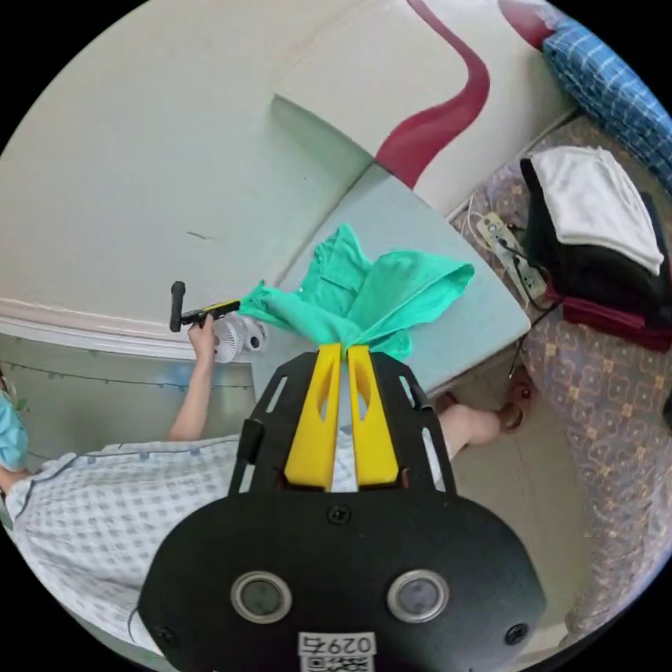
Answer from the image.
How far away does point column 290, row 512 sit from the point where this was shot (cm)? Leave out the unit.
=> 4.3
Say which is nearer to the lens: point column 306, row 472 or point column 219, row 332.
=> point column 306, row 472
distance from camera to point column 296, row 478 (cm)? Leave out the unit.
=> 5.7
